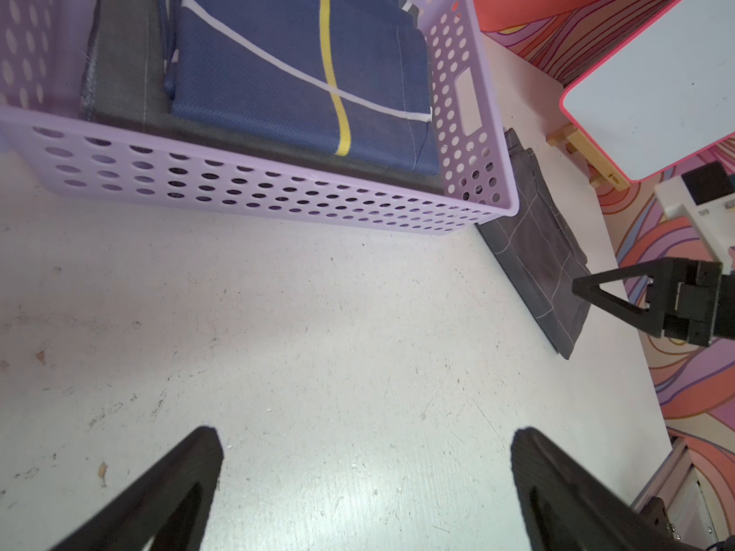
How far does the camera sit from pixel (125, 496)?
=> Its depth is about 6.8 centimetres.
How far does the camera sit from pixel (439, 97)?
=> Its depth is about 34.3 centimetres.
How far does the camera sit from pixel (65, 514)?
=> Its depth is about 14.5 centimetres.
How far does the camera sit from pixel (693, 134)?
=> Its depth is about 50.0 centimetres.
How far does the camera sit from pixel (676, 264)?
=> Its depth is about 27.3 centimetres.
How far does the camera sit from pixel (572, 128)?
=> Its depth is about 50.0 centimetres.
